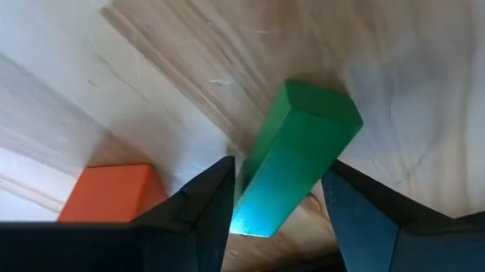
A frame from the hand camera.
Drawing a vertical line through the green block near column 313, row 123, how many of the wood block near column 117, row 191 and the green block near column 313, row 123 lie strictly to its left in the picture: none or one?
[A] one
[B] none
[A] one
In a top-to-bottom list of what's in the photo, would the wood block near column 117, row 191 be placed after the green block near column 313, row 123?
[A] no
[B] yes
[B] yes
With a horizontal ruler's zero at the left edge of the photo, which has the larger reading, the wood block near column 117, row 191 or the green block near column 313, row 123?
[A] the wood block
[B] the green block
[B] the green block
